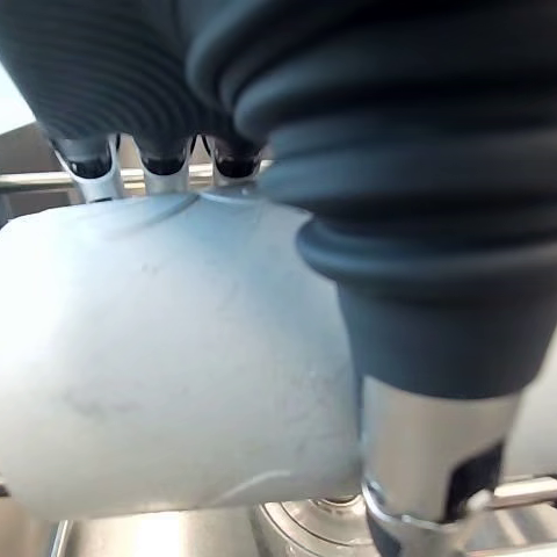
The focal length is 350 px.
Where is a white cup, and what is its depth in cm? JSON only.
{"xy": [158, 361], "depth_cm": 7.9}
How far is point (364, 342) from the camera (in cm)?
6.5
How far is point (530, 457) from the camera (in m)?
0.088
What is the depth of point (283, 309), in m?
0.082
